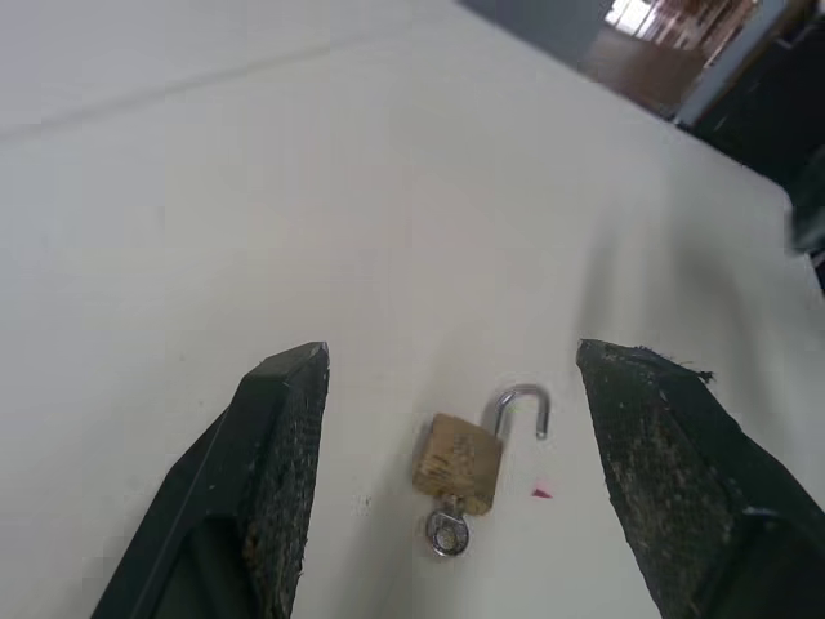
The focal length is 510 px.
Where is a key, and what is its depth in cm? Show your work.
Position in the image: (446, 533)
Edges: (447, 498), (447, 556)
Size in the image = 556 - 498 = 58 px
True size: about 1.6 cm
Depth = focal length * true size / size in the image = 510 * 1.6 / 58 = 14.1 cm
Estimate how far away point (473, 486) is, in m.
0.148
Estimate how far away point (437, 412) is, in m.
0.171
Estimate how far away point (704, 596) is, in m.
0.062
